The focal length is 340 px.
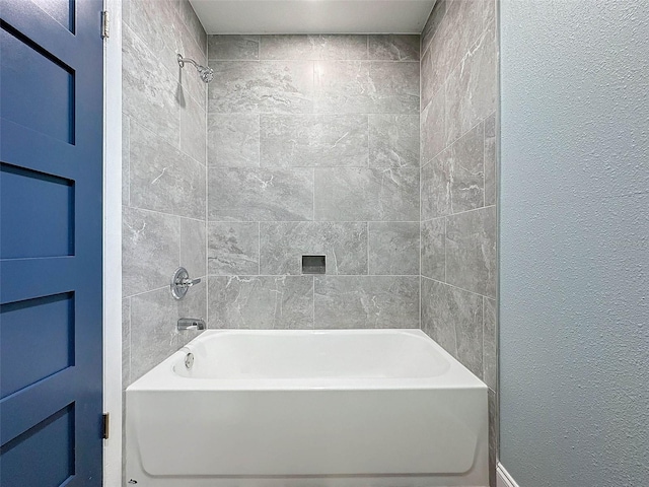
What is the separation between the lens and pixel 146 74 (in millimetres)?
1477

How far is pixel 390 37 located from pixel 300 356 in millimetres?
2150

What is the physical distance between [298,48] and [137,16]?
1.09 metres

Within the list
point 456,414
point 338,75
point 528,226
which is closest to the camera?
point 528,226

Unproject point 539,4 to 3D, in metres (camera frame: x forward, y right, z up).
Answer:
(1.03, 0.65, 0.72)

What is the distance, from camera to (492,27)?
1.32 meters

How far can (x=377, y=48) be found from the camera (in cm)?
226

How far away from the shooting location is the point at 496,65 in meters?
1.27

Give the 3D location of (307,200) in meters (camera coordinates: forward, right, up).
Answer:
(2.24, -0.11, 0.28)

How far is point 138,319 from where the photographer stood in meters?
1.42

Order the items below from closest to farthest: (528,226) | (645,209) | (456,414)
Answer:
(645,209)
(528,226)
(456,414)

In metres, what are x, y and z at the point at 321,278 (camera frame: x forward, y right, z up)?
(2.25, -0.02, -0.23)

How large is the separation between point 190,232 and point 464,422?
5.35 feet

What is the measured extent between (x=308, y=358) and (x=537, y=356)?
1402 mm

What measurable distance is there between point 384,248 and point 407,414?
3.74ft

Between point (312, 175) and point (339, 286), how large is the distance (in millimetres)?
748

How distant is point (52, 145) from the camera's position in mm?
1003

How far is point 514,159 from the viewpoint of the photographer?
117 cm

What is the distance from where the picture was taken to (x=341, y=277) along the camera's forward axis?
2.25 meters

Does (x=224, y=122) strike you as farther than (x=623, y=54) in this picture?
Yes

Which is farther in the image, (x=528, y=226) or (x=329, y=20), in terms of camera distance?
(x=329, y=20)

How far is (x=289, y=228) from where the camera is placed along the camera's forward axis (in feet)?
7.35

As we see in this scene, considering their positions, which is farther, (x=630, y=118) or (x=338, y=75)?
(x=338, y=75)
